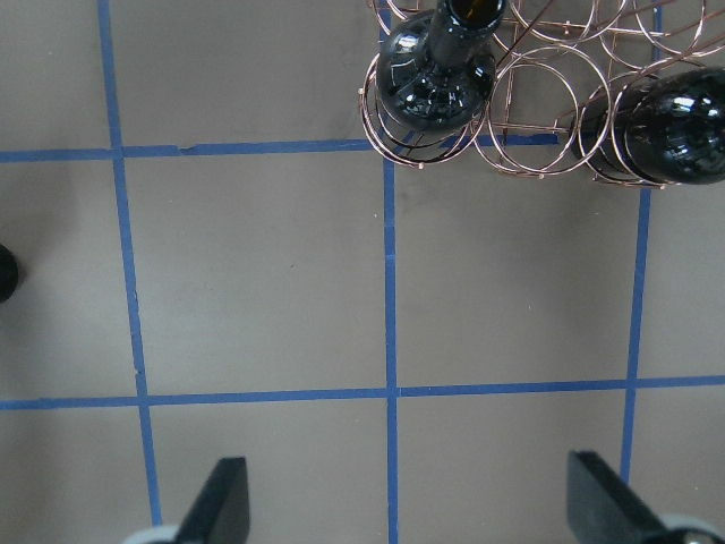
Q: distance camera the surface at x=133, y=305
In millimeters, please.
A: about 498 millimeters
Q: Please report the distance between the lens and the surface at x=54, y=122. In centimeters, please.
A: about 46.6 centimeters
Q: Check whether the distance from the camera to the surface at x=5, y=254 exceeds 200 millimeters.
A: yes
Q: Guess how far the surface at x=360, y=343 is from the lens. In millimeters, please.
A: about 508 millimeters
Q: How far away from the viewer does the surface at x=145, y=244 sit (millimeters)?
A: about 487 millimeters
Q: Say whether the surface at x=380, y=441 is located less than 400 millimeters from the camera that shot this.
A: no
